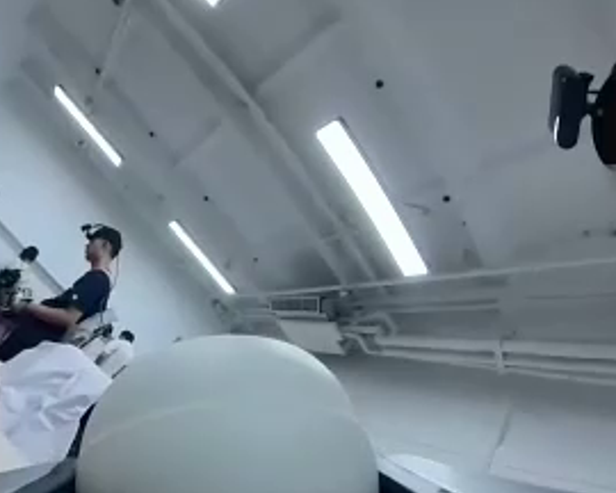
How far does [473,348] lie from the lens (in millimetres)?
2544

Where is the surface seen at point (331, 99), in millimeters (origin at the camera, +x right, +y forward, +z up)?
(233, 2950, 1256)

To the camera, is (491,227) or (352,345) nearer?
(491,227)

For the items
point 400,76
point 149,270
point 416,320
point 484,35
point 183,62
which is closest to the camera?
point 484,35

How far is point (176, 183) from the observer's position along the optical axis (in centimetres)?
450.0

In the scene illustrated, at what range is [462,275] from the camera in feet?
8.401

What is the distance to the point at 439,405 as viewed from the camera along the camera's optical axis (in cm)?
291.8

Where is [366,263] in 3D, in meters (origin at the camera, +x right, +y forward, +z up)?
(0.613, 3.705, -0.175)

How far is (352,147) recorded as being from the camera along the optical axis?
2140mm

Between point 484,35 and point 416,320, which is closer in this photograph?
point 484,35

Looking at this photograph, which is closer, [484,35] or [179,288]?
[484,35]

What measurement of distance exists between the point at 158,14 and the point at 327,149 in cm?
228.6

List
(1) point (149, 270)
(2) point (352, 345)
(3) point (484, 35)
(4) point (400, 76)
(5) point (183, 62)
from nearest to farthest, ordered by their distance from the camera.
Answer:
(3) point (484, 35), (4) point (400, 76), (5) point (183, 62), (2) point (352, 345), (1) point (149, 270)

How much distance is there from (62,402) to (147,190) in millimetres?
4423

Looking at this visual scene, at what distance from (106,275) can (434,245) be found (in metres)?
2.881

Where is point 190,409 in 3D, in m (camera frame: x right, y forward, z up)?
(-0.029, 0.078, -0.042)

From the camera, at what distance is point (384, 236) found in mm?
2472

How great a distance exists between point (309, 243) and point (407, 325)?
4.622 ft

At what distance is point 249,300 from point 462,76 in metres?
3.963

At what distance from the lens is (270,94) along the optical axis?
3.172 metres

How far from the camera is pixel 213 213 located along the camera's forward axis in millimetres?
4601

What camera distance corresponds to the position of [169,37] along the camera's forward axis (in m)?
2.878

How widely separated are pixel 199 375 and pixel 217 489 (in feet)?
0.099
